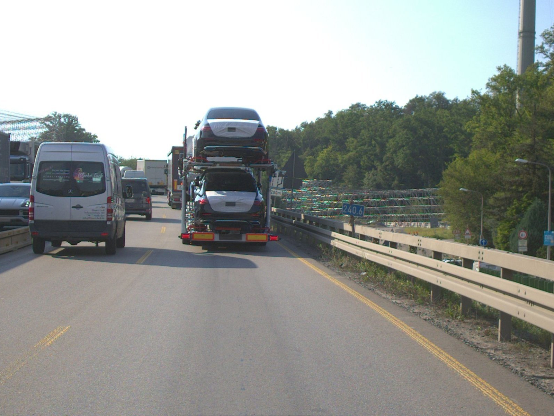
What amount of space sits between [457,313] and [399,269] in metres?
6.05

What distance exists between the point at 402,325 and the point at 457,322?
2.86 ft

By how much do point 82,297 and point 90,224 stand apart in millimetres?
10085

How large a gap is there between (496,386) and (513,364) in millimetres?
1502

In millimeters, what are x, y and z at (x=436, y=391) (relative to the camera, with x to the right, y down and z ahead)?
(1211, 1378, 9022)

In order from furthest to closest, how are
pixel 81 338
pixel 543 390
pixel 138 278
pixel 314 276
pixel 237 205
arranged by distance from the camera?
pixel 237 205 > pixel 314 276 > pixel 138 278 > pixel 81 338 > pixel 543 390

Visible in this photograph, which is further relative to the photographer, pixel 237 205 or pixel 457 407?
pixel 237 205

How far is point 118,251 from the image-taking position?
2743 cm

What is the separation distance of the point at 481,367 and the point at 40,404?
3.94 metres

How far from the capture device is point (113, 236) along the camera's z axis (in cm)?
2642

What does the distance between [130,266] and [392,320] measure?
10217 millimetres

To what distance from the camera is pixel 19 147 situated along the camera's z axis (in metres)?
55.8

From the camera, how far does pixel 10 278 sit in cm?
2004

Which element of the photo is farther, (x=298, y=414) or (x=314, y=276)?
(x=314, y=276)

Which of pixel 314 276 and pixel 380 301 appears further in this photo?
pixel 314 276

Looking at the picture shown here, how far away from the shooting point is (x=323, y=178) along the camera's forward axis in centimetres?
5440

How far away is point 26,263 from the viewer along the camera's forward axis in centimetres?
2409

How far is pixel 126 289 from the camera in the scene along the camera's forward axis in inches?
705

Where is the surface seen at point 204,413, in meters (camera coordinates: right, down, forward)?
(-0.51, 1.43, 8.32)

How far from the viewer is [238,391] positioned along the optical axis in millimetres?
9028

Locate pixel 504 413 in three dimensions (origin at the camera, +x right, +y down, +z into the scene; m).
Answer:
(1.57, 1.40, 8.21)

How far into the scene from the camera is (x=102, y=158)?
26.7m

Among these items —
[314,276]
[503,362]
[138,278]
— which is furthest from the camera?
[314,276]
